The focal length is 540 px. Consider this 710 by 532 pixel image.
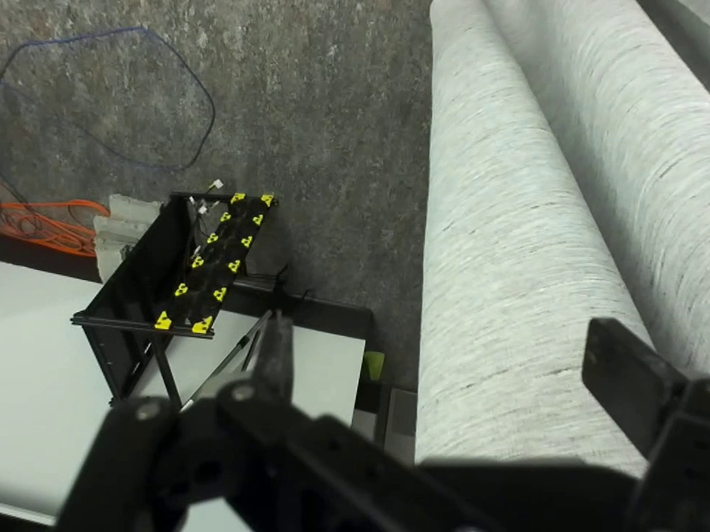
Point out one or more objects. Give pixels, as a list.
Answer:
- curtain (515, 244)

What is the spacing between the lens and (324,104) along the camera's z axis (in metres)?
1.804

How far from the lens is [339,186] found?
1.981 metres

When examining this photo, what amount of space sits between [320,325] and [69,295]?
1.051 meters

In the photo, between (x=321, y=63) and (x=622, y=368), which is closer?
(x=622, y=368)

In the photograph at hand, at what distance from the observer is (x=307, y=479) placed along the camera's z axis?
0.288 ft

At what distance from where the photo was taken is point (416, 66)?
1676 mm

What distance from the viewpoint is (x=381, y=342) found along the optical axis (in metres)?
2.415

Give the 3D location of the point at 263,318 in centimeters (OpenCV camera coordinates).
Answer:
(-36.0, 20.8, 211.6)

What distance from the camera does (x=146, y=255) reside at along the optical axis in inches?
71.80

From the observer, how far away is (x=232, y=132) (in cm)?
193.5

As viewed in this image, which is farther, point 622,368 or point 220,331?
point 220,331

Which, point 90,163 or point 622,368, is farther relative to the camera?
point 90,163

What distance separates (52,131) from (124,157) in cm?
30.2

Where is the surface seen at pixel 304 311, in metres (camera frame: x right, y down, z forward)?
(-0.213, 0.190, 2.256)

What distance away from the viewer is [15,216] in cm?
239.8

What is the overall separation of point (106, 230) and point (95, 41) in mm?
722

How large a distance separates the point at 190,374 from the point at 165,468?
188.9 cm
